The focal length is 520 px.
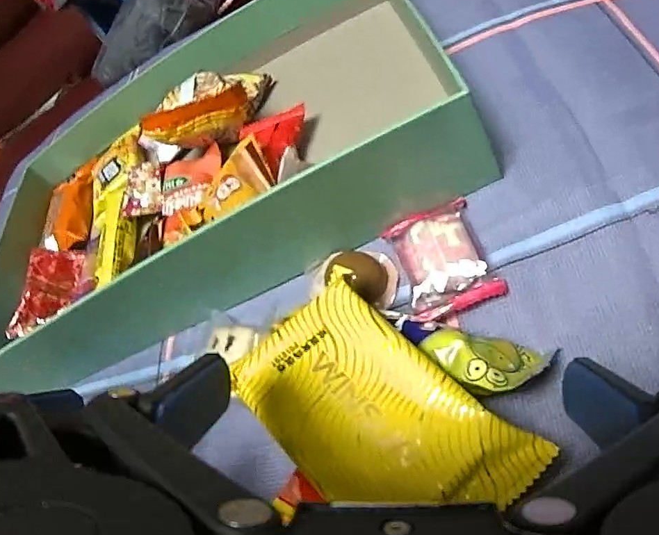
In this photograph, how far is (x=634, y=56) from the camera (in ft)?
0.78

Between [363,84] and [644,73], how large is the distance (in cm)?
18.0

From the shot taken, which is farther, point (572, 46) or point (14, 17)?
point (14, 17)

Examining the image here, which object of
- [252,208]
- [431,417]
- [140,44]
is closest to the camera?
[431,417]

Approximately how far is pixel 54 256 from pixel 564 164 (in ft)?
1.19

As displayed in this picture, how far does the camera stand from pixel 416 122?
0.669 ft

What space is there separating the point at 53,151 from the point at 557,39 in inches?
17.32

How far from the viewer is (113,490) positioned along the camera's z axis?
0.196ft

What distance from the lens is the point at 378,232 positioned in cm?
25.3

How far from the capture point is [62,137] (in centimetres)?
43.2

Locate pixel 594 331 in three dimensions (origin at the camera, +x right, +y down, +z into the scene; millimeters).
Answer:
(100, 26, 177)

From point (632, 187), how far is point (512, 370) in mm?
105

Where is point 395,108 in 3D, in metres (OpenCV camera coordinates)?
(0.039, -0.096, 0.301)

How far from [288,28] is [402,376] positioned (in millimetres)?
326

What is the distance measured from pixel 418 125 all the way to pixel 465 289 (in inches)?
2.79

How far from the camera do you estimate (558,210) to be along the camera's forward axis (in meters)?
0.21

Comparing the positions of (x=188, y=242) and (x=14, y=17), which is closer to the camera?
(x=188, y=242)

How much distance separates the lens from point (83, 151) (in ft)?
1.46

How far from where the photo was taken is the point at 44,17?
3.258 feet

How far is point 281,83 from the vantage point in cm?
38.2

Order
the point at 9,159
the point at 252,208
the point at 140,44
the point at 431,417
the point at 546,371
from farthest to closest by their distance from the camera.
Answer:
the point at 9,159, the point at 140,44, the point at 252,208, the point at 546,371, the point at 431,417

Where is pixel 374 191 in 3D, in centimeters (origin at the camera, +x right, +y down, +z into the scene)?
(2.0, -3.4, 23.1)

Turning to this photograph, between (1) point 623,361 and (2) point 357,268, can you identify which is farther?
(2) point 357,268
